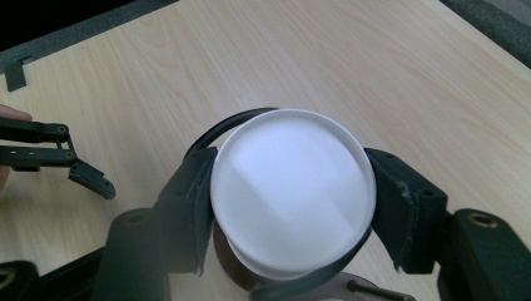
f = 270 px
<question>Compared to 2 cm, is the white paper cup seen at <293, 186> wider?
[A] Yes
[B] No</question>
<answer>[A] Yes</answer>
